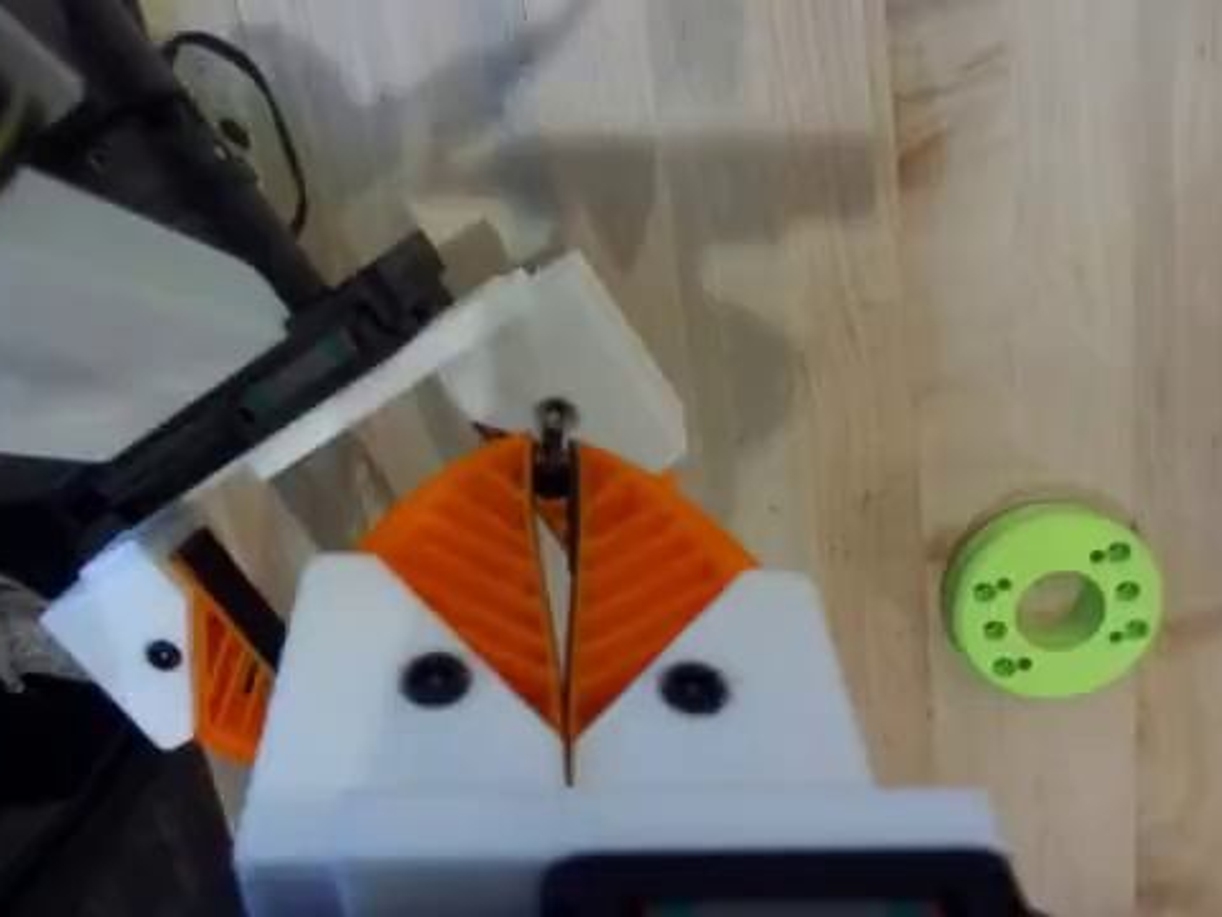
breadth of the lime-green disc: 9 centimetres
